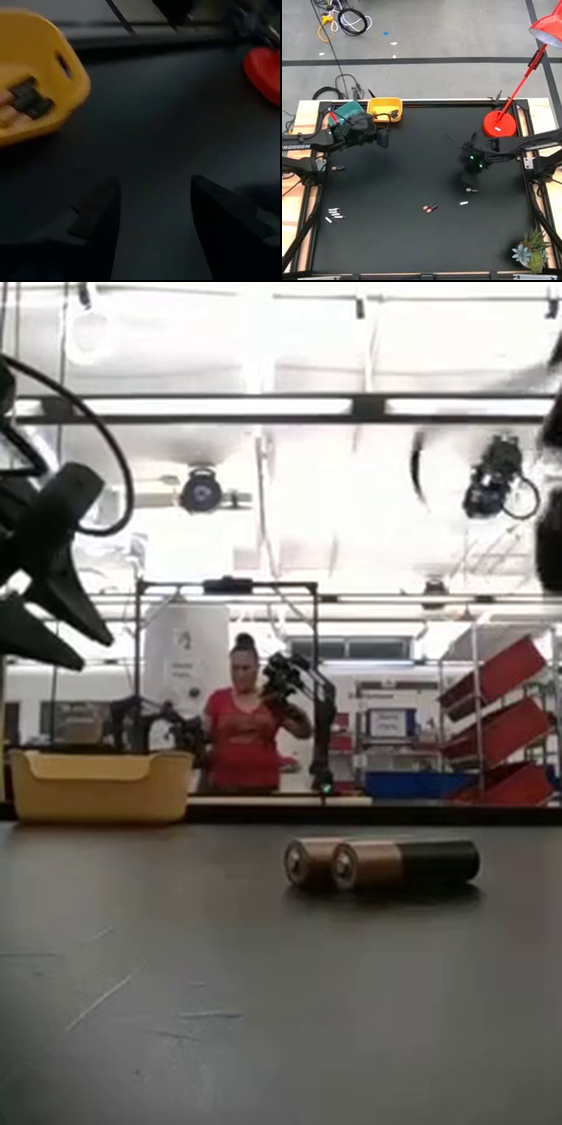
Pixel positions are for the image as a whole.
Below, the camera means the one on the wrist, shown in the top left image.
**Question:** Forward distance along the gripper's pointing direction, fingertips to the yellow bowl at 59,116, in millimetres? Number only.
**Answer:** 108

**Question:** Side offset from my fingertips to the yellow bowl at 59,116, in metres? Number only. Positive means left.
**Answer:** 0.068

